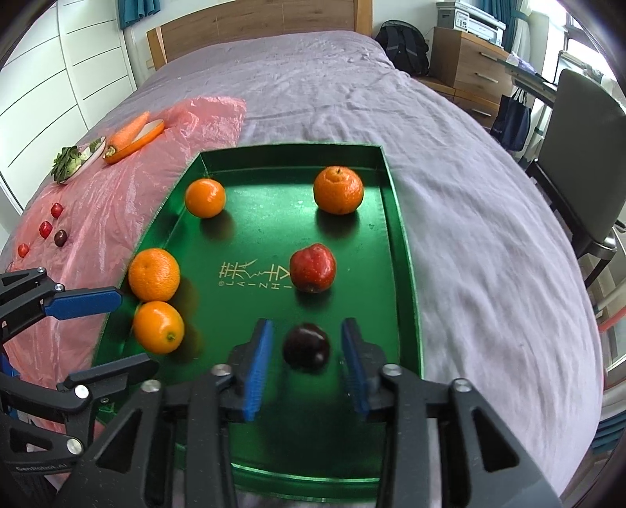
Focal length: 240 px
the green tray located at (400, 235) to the red apple located at (313, 268) straight line ... 0.07m
direct distance the carrot located at (127, 131)–the pink plastic sheet located at (110, 203) ... 0.29m
the dark plum located at (306, 348) distance to camera ... 0.13m
the red apple located at (313, 268) depth (from camera) ... 0.15m
